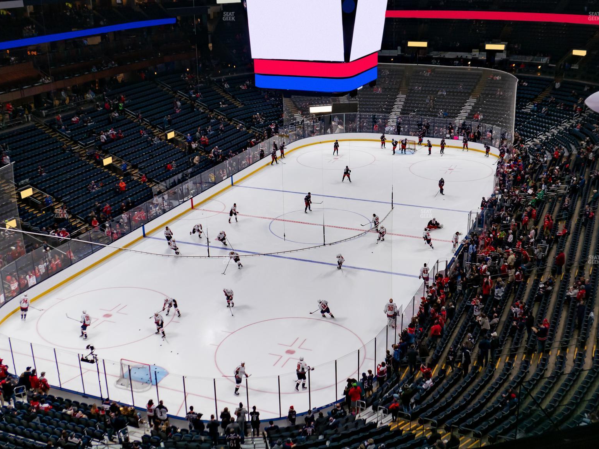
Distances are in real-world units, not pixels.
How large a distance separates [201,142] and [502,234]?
21.5 metres

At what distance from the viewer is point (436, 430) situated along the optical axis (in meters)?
14.0

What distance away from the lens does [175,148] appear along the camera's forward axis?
39732 mm

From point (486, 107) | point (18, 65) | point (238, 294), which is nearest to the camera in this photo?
point (238, 294)

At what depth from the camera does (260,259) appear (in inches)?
1082

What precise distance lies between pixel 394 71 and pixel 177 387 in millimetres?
35153

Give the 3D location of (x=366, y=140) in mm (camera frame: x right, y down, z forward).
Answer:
(4650, -5863, 47121)

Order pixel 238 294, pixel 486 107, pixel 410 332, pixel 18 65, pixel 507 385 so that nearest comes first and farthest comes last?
1. pixel 507 385
2. pixel 410 332
3. pixel 238 294
4. pixel 18 65
5. pixel 486 107

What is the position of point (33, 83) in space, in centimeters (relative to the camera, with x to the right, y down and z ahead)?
(-1454, -769, 3751)

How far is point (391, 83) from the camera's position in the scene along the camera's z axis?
4877 centimetres

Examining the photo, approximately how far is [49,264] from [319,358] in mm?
11248

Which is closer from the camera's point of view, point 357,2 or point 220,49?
point 357,2

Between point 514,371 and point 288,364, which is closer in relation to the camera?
point 514,371

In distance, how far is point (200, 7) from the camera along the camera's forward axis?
4829 cm

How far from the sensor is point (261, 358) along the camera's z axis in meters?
20.2

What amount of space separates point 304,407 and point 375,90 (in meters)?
35.0

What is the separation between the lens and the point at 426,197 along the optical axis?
3424cm

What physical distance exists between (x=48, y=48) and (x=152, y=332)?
2420 cm

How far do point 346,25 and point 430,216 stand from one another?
15644 mm

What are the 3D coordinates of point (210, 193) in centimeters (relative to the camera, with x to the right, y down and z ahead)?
(-466, -164, 3580)

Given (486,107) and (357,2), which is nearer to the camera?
(357,2)

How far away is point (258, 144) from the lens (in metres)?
40.8

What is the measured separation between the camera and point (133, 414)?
16.7m
